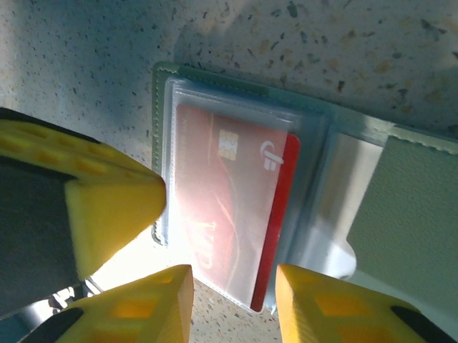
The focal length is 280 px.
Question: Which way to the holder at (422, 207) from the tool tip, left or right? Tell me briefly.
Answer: From the hand's current position, the holder at (422, 207) is to the right.

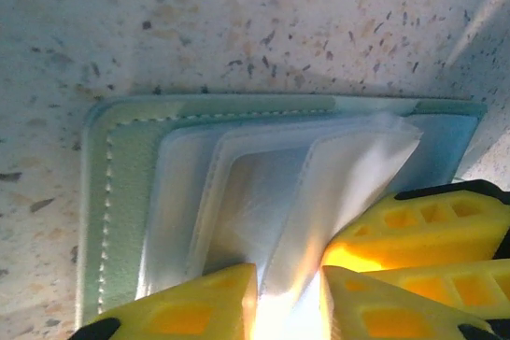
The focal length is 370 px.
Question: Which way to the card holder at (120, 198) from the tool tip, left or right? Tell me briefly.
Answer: From the hand's current position, the card holder at (120, 198) is to the left.

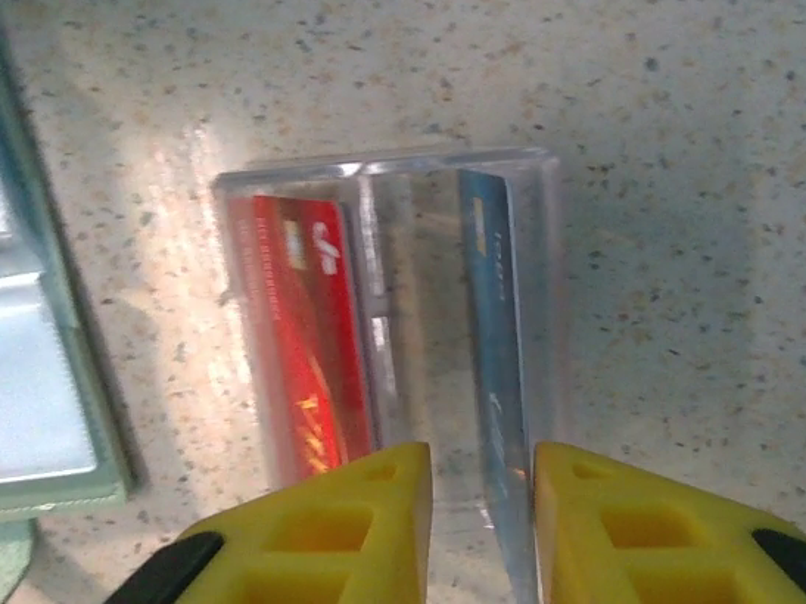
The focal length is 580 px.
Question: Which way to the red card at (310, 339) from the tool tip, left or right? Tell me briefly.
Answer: From the hand's current position, the red card at (310, 339) is to the left.

